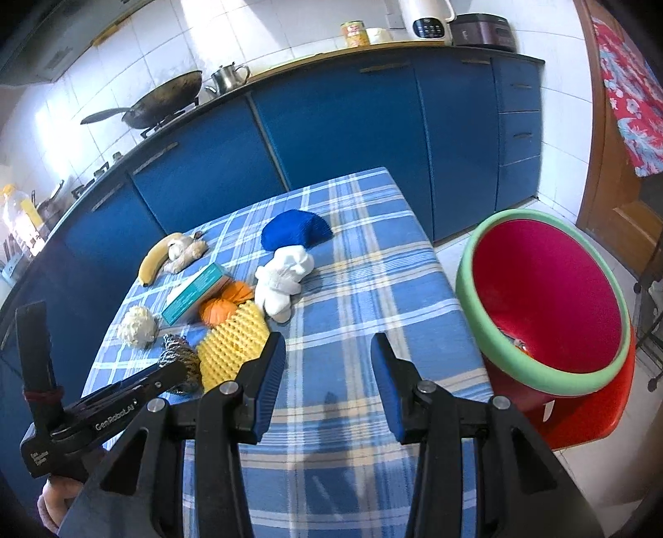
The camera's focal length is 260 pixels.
What is the depth value of the red basin located at (547, 298)?
I'd say 302 millimeters.

From the red basin located at (547, 298), how far is the point at (528, 211)?
I'd say 156 millimeters.

which is nearer, the point at (540, 275) or the point at (441, 333)
The point at (441, 333) is closer.

Where along the depth axis is the point at (134, 190), counting from the camera?
About 520 millimeters.

Are the camera and the point at (466, 251) separated by more than 200 millimeters? (Y/N)
Y

Let me check the distance from the point at (530, 221) to the point at (540, 275).
Around 98 millimeters.

distance camera the point at (526, 139)
Looks like 772 millimeters.

Range to the point at (528, 211)?
The camera is 264 millimeters from the point at (528, 211).

